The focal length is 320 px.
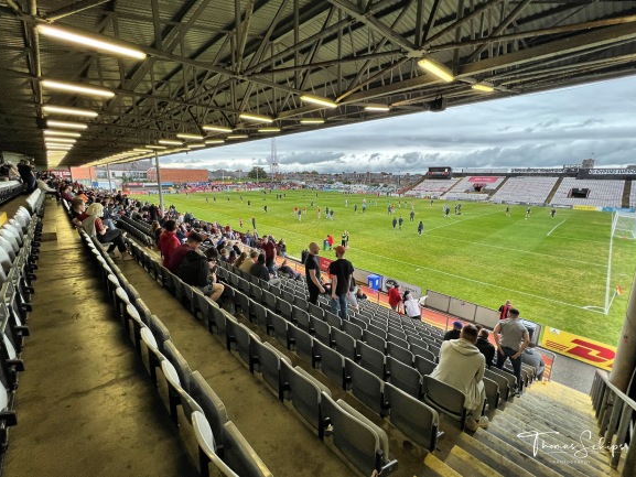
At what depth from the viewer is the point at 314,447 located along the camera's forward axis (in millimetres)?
2705

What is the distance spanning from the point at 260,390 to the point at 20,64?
37.4ft

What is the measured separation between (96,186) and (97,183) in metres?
1.80

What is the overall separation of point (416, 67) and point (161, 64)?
7451 mm

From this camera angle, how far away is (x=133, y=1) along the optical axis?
566 centimetres

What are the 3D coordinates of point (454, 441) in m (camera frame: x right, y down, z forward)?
(1.46, 2.16, 3.38)

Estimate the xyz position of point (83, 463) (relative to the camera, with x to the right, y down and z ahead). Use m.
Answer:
(-1.49, 1.43, 2.06)

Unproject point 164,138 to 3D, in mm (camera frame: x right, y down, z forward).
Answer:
(-10609, -6944, 22346)

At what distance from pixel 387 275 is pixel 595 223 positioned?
3293 cm

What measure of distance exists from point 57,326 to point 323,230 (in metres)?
24.9

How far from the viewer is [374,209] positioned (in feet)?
144

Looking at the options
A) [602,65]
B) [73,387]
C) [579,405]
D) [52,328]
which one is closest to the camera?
[73,387]

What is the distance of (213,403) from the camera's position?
86.8 inches

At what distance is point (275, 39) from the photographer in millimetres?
7288

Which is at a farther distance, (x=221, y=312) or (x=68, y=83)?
(x=68, y=83)

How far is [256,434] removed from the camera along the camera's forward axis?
2.79 m

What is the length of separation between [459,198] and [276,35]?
64.1 metres

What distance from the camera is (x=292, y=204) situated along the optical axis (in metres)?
49.6

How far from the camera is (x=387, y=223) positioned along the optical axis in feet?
108

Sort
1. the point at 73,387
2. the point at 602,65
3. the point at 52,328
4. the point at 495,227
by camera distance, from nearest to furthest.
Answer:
the point at 73,387, the point at 52,328, the point at 602,65, the point at 495,227

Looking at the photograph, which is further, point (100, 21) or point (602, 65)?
point (602, 65)

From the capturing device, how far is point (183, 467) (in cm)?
205

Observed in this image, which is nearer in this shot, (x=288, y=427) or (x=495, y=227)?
(x=288, y=427)
